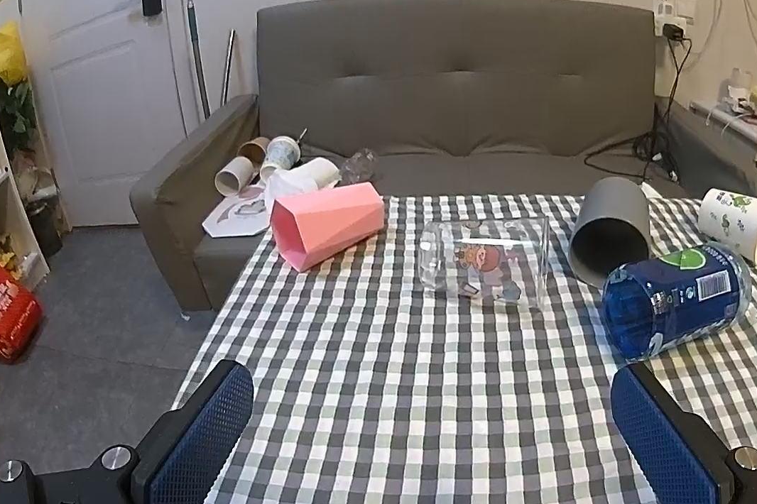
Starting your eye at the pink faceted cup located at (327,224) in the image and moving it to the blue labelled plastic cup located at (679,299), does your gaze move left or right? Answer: right
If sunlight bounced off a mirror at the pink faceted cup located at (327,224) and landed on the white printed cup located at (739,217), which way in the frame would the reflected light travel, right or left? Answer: right
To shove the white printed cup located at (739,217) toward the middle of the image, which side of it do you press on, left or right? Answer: right
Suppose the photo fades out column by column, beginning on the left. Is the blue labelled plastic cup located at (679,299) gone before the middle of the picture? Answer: no
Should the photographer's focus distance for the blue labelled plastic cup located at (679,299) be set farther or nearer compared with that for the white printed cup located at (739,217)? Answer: nearer
